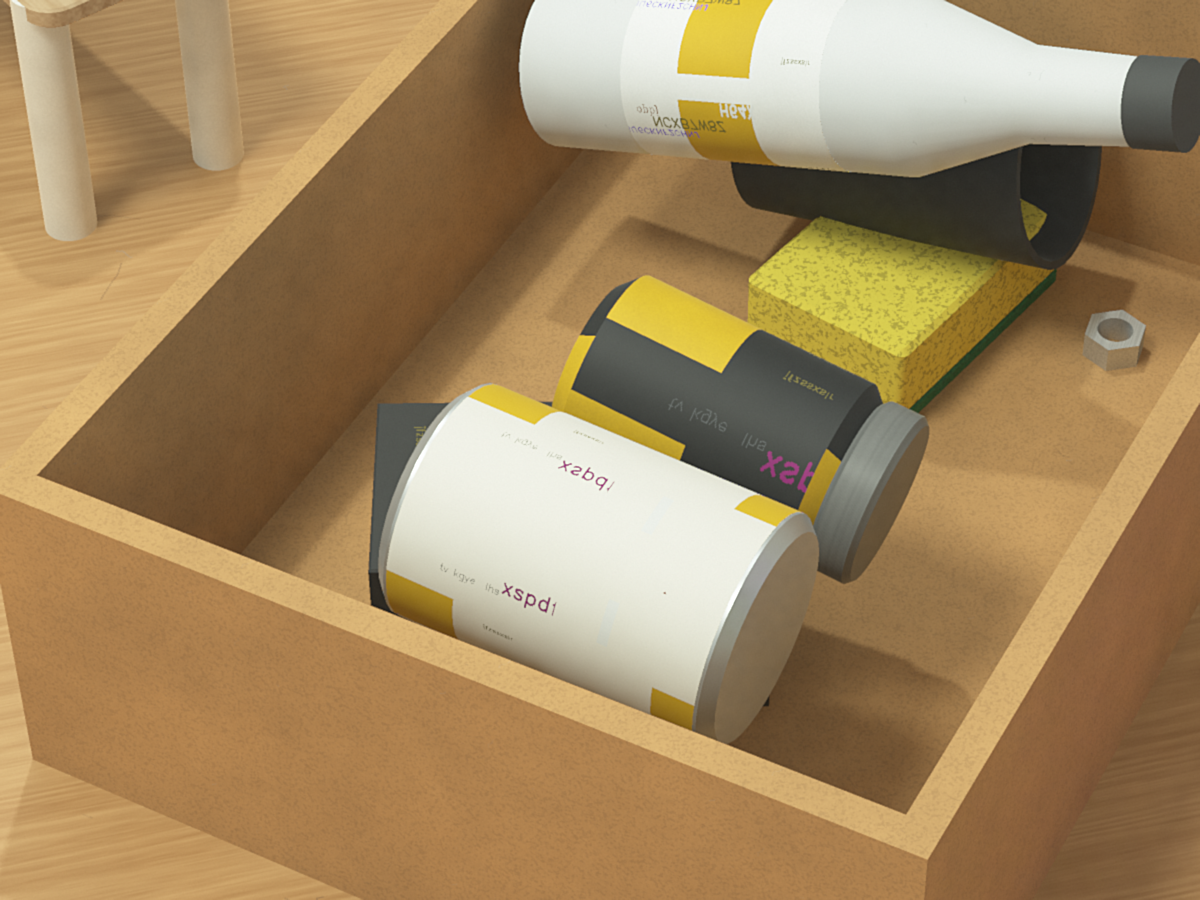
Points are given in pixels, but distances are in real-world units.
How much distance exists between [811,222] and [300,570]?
0.819 ft

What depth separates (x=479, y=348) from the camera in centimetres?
121.9

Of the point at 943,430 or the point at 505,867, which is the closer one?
the point at 505,867

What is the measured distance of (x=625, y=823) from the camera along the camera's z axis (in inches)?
37.58

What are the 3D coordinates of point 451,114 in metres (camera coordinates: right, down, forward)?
(-0.051, -0.115, 1.183)

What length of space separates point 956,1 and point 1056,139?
0.132 meters

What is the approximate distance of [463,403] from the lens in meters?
0.998

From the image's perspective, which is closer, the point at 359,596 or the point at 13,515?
the point at 13,515

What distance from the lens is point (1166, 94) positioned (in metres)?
1.081

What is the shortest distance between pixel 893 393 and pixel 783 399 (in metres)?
0.151

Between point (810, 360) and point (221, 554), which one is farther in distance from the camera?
point (810, 360)

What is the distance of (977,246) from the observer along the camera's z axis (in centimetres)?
118.0

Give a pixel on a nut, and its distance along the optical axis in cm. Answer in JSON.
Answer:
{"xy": [1114, 330], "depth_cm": 121.7}

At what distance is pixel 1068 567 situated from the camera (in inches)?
38.43

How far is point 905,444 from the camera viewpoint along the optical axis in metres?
1.030

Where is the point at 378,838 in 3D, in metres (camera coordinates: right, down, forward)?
(-0.065, 0.115, 1.019)

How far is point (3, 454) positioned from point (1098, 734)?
391 mm

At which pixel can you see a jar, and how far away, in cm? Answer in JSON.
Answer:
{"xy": [748, 414], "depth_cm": 103.0}

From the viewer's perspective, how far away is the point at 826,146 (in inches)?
44.69
